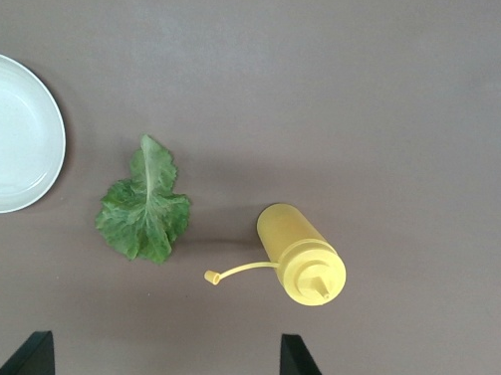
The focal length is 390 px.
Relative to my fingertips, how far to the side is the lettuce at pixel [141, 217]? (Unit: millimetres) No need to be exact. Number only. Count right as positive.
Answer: -58
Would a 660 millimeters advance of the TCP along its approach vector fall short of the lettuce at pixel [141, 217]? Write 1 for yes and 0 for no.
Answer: 0
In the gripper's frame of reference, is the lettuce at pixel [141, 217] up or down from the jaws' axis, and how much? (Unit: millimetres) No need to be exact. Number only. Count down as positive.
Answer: -2
